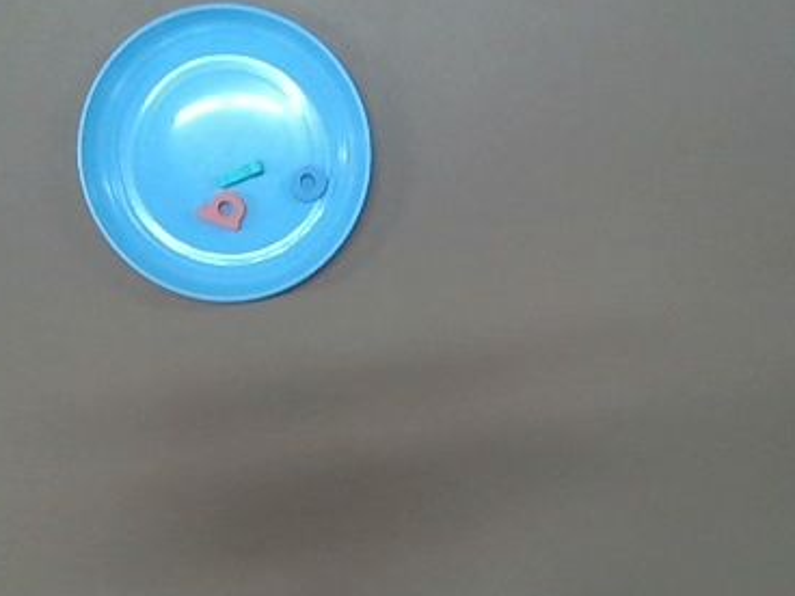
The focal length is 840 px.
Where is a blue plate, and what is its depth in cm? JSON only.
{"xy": [156, 229], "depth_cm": 59.3}
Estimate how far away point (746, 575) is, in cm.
63.5
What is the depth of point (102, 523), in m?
0.634
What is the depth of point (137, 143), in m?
0.582
